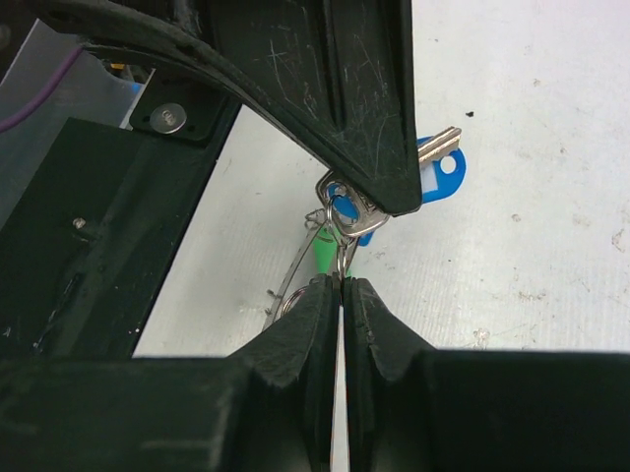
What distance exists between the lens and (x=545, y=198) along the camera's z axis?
0.319 meters

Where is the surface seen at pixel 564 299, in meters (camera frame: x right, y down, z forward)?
(0.177, 0.045, 0.288)

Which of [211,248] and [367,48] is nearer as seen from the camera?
[367,48]

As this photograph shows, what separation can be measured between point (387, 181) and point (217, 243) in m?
0.215

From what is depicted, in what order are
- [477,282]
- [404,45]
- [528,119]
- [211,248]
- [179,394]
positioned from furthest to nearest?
[528,119], [211,248], [477,282], [404,45], [179,394]

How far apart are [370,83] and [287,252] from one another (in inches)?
7.94

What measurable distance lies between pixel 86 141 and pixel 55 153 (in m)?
0.026

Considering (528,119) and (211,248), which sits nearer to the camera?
(211,248)

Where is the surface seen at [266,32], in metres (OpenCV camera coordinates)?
(-0.014, -0.059, 0.124)

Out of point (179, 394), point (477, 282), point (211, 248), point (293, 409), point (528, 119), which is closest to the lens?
point (179, 394)

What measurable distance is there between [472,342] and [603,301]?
0.101 metres

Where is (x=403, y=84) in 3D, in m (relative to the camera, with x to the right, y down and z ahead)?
(0.027, -0.046, 0.126)

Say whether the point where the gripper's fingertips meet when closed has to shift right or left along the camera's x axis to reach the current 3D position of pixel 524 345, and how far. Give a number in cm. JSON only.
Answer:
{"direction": "right", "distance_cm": 13.4}

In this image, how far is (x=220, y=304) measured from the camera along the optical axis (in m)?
0.308

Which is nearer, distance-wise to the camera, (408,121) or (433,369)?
(433,369)

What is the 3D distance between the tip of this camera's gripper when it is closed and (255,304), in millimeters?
167

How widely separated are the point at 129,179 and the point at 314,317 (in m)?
0.294

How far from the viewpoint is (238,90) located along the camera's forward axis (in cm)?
12.9

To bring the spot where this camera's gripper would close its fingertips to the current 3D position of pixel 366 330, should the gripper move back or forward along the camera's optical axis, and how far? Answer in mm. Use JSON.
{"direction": "back", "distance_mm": 56}

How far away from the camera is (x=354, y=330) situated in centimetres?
9.9

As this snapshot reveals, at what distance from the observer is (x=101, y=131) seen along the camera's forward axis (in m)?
0.370

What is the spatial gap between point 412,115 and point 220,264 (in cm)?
22.1

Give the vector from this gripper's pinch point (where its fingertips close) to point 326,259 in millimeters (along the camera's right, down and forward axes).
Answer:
(-1, -2, 156)

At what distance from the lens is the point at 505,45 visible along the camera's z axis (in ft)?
1.243

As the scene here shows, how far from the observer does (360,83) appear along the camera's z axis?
128mm

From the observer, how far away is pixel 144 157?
357 millimetres

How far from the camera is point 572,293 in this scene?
0.949ft
